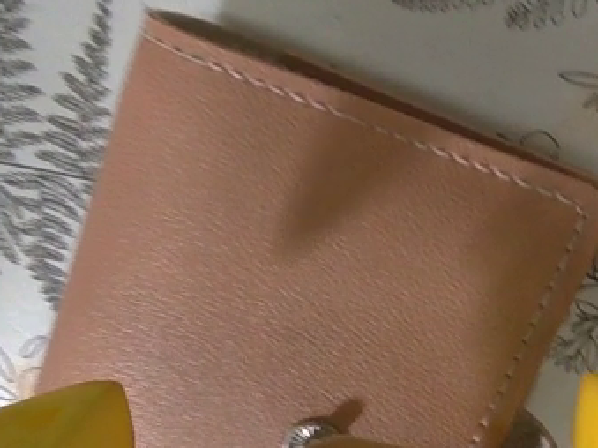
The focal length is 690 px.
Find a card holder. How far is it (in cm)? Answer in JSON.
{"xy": [325, 260], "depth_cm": 9.7}
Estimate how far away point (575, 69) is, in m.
0.107
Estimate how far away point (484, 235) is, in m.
0.094
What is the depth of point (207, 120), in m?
0.097
